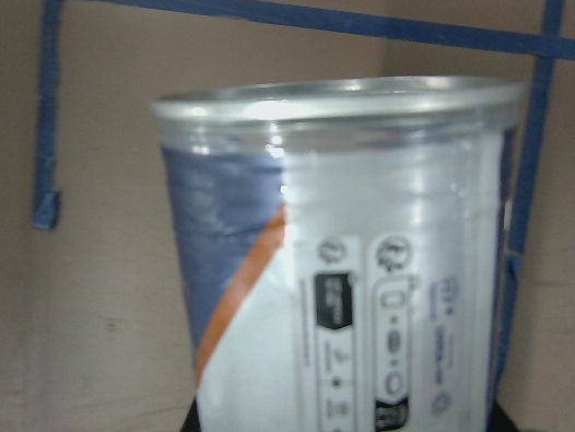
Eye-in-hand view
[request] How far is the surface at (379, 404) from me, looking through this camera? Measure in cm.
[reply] Depth: 9.8 cm.
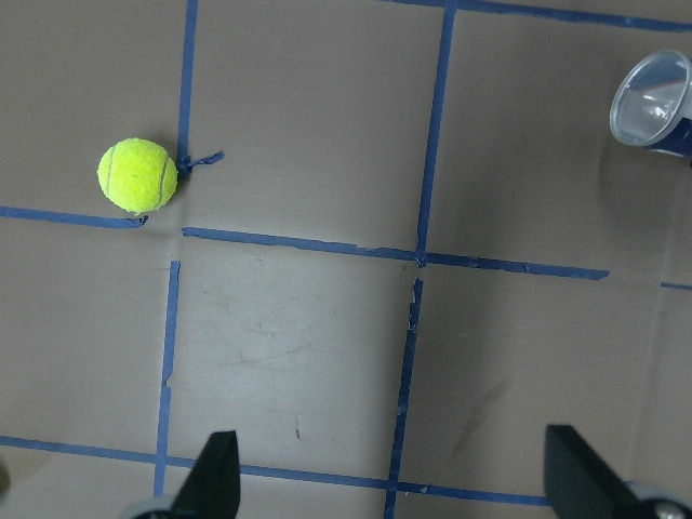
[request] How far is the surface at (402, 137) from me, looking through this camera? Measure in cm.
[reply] Depth: 47.9 cm.
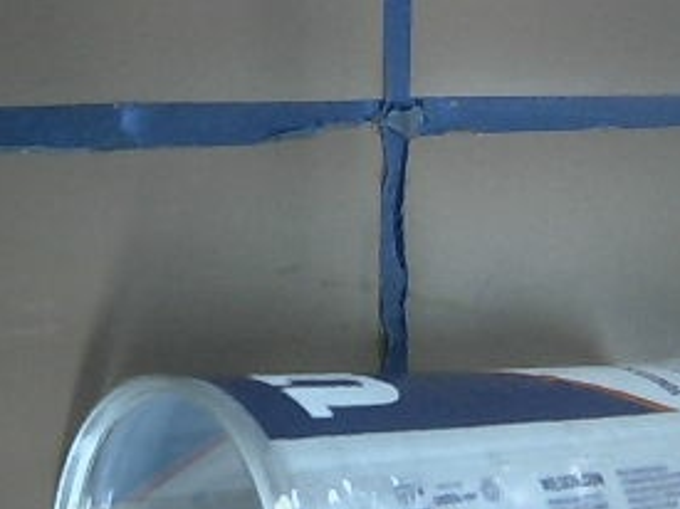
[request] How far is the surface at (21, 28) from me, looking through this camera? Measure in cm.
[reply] Depth: 22.1 cm.
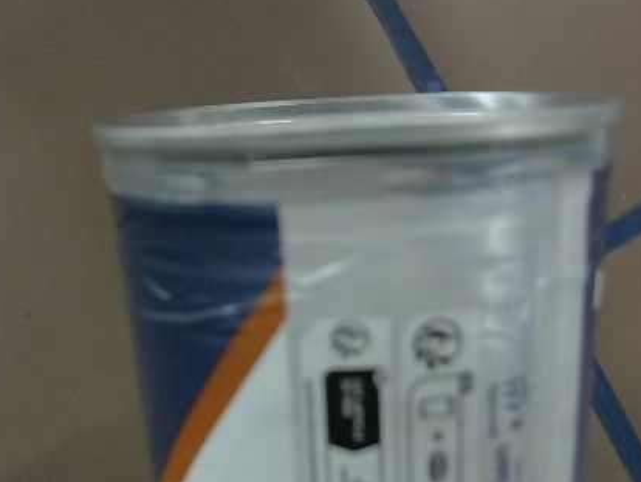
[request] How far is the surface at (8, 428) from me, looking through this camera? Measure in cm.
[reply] Depth: 23.7 cm.
